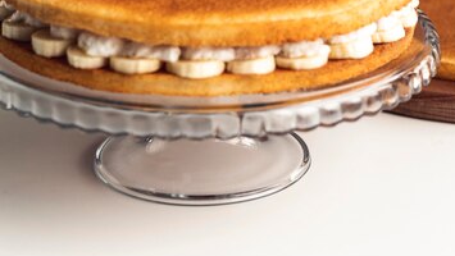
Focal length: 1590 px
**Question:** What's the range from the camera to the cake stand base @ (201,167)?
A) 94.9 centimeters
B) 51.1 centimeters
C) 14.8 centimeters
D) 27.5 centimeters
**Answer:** A

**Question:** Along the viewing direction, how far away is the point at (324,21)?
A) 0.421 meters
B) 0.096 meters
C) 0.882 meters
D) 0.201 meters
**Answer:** C

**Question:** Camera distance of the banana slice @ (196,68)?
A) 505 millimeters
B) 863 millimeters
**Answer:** B

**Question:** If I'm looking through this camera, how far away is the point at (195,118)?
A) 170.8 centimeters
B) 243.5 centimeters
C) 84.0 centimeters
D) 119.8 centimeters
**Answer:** C

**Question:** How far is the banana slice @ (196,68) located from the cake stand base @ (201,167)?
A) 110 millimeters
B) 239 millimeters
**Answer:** A

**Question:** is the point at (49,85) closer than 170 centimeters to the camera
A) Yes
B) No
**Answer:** A

